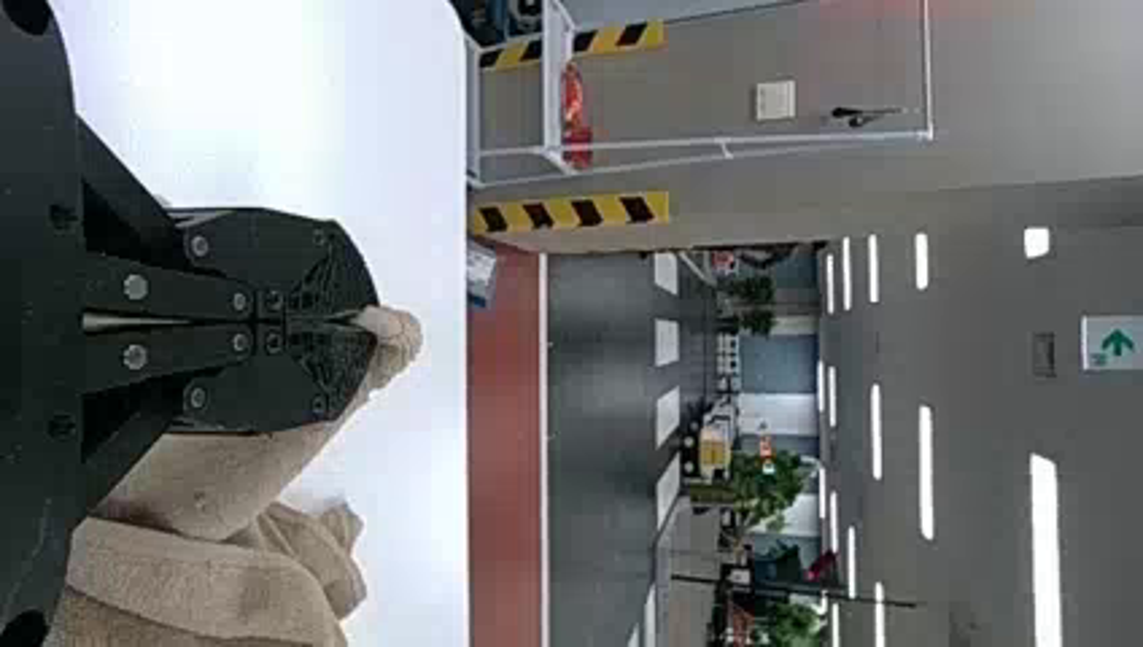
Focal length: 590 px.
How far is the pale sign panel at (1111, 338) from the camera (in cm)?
243.6
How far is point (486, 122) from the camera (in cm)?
225.2
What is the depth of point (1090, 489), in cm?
292.0
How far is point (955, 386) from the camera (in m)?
4.83
